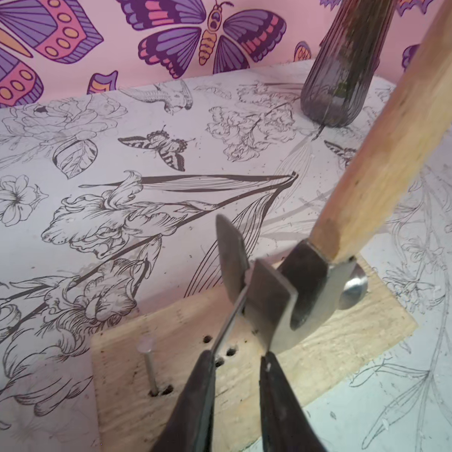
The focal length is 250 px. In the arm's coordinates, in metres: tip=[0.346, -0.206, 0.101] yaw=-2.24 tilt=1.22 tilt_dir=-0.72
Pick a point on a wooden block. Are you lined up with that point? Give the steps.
Wooden block: at (364, 330)
Going straight down, the gripper lands at: (225, 397)
Offset right in the image ≈ 0.093 m
Offset up in the image ≈ 0.038 m
Image right, in the arm's axes = (cos(yaw), sin(yaw)) = (cos(-2.24), sin(-2.24)) = (-0.620, -0.784)
Image up, in the arm's axes = (-sin(yaw), cos(yaw)) = (0.784, -0.620)
Move = offset right × image right + offset up × image up = 0.093 × (-0.620, -0.784) + 0.038 × (0.784, -0.620) = (-0.028, -0.096) m
New position = tip + move = (0.346, -0.206) + (-0.028, -0.096) = (0.318, -0.302) m
Length of the move = √((-0.028)² + (-0.096)²) = 0.100 m
Lined up (within 0.02 m)? 0.100 ≥ 0.02, so no
